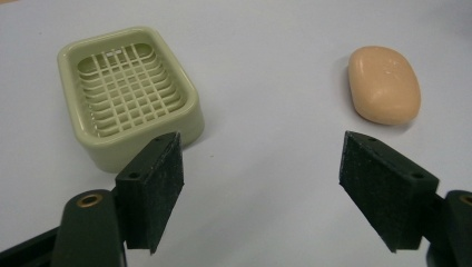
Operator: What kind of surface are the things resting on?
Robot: They are resting on a plain, light-coloured surface.
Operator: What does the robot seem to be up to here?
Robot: probably putting the soap in the dish
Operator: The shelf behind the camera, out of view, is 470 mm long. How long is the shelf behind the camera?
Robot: 470 mm
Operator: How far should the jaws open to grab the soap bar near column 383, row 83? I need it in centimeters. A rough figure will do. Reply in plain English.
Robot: Edge to edge, the soap bar near column 383, row 83 spans 6 cm.
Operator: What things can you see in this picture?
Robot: a green soap dish, an orange bar of soap, and black gripper fingers
